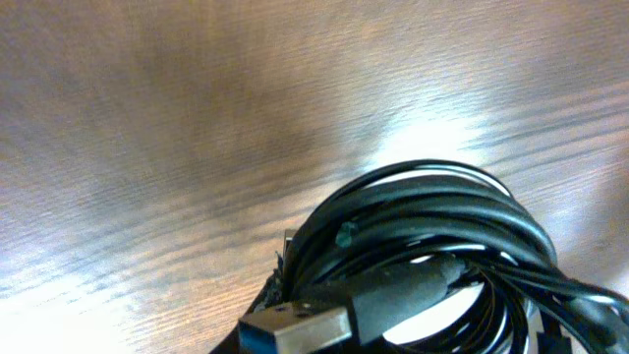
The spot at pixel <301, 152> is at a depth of 0.126 m.
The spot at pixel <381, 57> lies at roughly 0.121 m from the camera.
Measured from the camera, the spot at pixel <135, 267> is 0.124 m away.
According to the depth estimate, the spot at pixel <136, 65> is 0.101 m from the camera.
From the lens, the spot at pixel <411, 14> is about 0.118 m away.
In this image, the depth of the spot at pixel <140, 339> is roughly 0.136 m.
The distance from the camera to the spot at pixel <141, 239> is 0.121 m.
